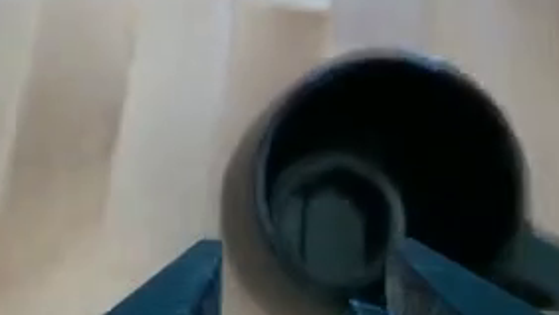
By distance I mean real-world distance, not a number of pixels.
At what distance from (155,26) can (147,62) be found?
0.020 m

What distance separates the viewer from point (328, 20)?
0.330m

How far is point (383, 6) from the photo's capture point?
33.6 centimetres

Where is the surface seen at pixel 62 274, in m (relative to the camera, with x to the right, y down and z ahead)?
(-0.099, 0.053, 0.287)

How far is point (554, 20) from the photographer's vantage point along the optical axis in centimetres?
34.5

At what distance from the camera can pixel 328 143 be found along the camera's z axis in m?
0.300

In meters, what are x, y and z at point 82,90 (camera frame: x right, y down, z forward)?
(-0.097, -0.033, 0.308)

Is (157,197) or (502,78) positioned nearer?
(157,197)

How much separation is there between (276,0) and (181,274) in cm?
26.0

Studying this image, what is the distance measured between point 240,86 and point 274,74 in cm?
1.8

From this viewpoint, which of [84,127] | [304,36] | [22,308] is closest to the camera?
[22,308]

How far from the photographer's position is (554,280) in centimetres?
22.9

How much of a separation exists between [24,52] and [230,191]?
0.403 feet

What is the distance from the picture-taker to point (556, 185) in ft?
1.062

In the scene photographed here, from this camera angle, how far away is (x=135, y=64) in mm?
314

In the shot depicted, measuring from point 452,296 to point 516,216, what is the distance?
15.6cm

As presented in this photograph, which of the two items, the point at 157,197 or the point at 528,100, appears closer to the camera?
the point at 157,197

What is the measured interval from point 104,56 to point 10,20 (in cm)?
5.0

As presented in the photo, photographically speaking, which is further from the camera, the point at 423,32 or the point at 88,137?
the point at 423,32

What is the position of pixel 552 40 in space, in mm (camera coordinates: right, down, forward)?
(142, -61, 342)

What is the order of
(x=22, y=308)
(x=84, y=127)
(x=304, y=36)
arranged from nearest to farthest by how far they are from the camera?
1. (x=22, y=308)
2. (x=84, y=127)
3. (x=304, y=36)

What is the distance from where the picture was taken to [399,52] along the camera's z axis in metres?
0.331

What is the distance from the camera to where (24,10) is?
314mm
